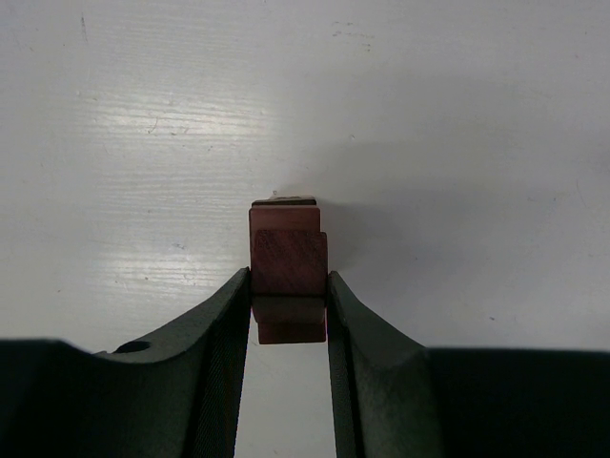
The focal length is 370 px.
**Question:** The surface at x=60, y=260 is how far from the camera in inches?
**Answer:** 10.5 inches

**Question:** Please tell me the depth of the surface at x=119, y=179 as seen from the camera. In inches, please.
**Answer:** 10.1 inches

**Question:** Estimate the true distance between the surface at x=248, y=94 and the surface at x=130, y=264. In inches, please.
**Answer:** 5.7 inches

